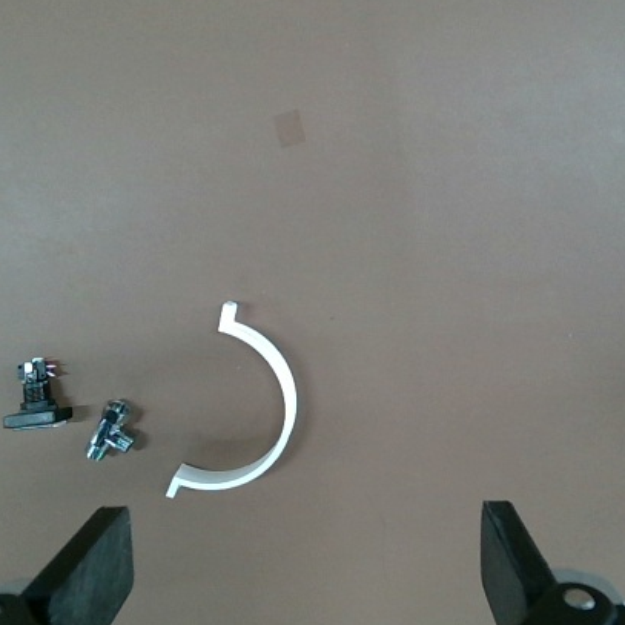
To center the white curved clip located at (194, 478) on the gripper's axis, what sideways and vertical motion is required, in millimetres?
The in-plane displacement from the gripper axis to the white curved clip located at (194, 478) amounts to 134 millimeters to the left and 146 millimeters down.
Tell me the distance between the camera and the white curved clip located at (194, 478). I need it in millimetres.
The distance between the lens and the white curved clip located at (194, 478) is 559 millimeters.
